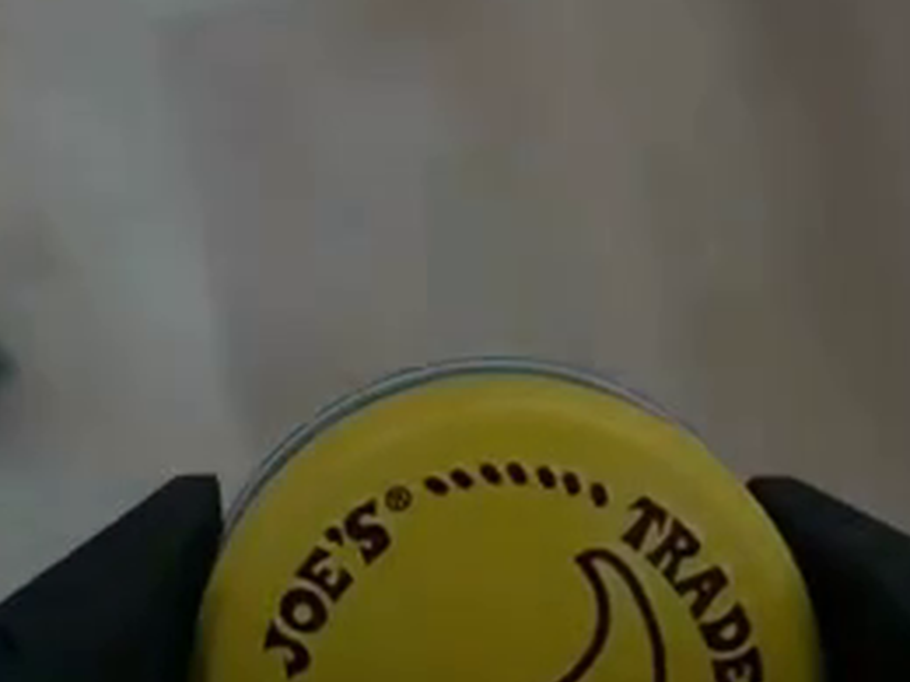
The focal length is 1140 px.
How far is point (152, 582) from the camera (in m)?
0.079
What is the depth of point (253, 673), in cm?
7.9
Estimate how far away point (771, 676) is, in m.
0.080
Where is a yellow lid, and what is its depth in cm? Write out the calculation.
Location: (502, 659)
Endpoints: (201, 661), (817, 661)
Size in pixels = 817 - 201 = 616 px
Real size ≈ 4.4 cm
Distance = focal length · real size / size in pixels = 1140 · 4.4 / 616 = 8.1 cm
